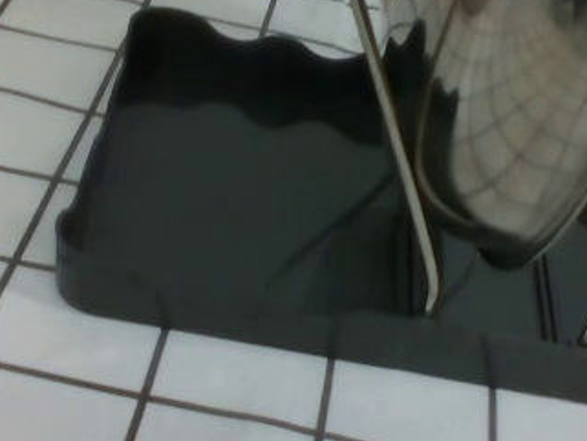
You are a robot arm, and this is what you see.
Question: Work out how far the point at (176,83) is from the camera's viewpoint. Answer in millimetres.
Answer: ~426mm

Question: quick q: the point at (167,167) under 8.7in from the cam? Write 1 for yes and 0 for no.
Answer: 0

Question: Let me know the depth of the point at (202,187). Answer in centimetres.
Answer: ~38.5cm

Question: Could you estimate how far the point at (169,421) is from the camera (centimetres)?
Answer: ~30.6cm

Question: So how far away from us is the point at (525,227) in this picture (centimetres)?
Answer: ~25.4cm

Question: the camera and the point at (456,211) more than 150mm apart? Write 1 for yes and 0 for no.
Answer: 1

